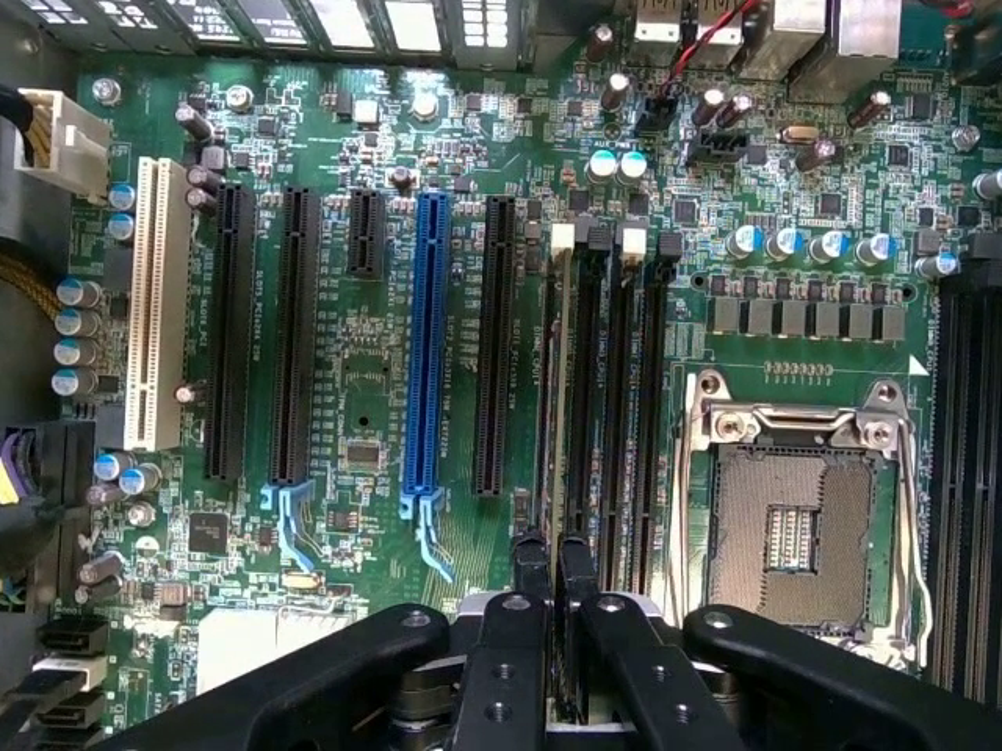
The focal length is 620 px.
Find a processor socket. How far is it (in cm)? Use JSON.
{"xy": [791, 518], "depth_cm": 19.1}
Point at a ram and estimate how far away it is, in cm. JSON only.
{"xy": [551, 454], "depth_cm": 19.0}
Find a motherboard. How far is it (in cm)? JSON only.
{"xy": [362, 407], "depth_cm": 19.3}
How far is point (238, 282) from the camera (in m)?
0.19
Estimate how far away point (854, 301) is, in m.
0.19
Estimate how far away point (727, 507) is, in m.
0.19
